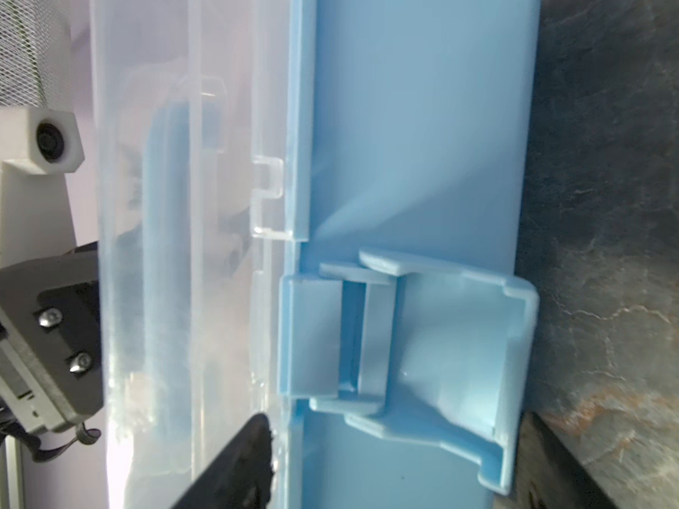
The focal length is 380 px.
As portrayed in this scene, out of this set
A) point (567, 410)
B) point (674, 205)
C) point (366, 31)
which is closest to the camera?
point (366, 31)

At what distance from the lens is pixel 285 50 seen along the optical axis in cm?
8.3

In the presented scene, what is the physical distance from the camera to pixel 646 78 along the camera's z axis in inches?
4.23

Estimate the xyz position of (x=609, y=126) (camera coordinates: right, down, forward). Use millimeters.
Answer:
(96, -42, 121)

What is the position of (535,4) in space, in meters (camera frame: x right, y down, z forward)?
(0.046, -0.055, 0.080)

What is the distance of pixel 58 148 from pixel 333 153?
187mm

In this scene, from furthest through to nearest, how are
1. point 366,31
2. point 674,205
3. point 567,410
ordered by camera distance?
point 567,410 > point 674,205 > point 366,31

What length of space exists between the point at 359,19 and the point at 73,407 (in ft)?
0.532

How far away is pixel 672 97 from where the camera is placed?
0.332 feet

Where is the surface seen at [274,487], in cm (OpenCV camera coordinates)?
(-1.5, 5.1, 9.9)

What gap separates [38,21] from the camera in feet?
1.428

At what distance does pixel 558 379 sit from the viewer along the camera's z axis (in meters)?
0.151

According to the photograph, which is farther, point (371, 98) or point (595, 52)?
point (595, 52)

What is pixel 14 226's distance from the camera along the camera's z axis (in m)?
0.196

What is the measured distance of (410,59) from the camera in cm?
8.2

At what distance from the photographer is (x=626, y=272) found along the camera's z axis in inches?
4.71

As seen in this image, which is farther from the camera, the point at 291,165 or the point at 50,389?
the point at 50,389

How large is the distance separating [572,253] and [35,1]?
0.561 m

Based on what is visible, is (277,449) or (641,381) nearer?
(277,449)

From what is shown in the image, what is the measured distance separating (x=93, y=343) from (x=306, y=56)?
0.150 metres

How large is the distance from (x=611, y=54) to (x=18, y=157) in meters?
0.250

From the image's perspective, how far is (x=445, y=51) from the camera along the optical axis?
82 mm
